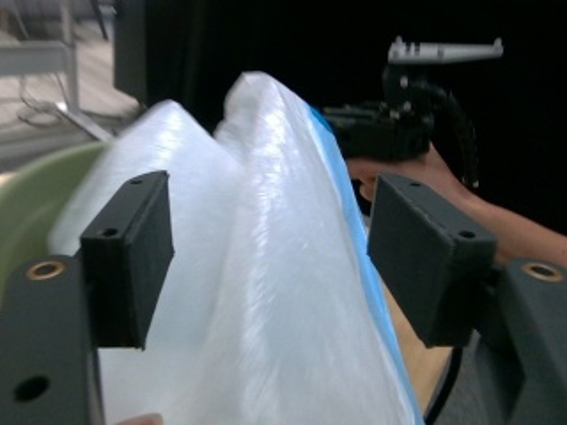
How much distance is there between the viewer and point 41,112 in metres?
1.926

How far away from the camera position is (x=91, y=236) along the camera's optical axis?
0.240 feet

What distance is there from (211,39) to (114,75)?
89.4 cm

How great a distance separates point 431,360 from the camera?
439 mm

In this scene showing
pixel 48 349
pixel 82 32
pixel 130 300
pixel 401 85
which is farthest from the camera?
pixel 82 32

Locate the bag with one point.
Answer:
(264, 204)

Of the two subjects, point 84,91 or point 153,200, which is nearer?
point 153,200

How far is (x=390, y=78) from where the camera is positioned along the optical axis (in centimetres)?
31.4

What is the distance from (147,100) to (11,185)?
185.6 centimetres

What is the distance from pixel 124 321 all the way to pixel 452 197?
0.314m

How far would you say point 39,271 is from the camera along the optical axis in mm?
69

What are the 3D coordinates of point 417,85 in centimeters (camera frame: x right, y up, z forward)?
(10.0, 9.5, 29.8)

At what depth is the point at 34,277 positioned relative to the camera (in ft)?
0.219

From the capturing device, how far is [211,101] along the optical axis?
5.557 ft

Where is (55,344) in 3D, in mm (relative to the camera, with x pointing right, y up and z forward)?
(-33, -19, 53)

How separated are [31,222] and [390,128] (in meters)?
0.273

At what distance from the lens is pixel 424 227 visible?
3.40 inches

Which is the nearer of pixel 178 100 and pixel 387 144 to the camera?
pixel 387 144
